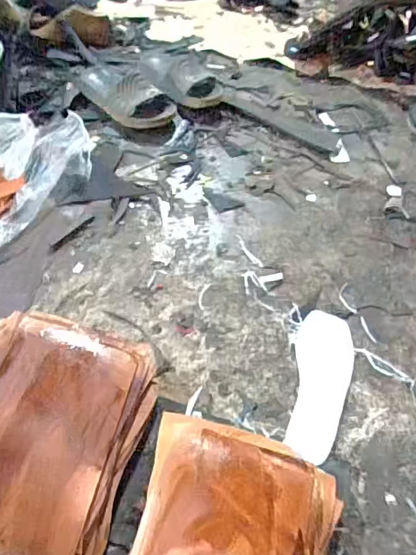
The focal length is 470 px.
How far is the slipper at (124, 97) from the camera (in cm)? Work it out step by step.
Edge pixels: (87, 66), (164, 125)
Actual span parallel to the image plane: about 21.6 cm
Span in the image = sqrt((164 - 87)^2 + (125 - 66)^2) = 97 px
Distance = focal length * actual span / span in the image = 470 * 21.6 / 97 = 104.7 cm
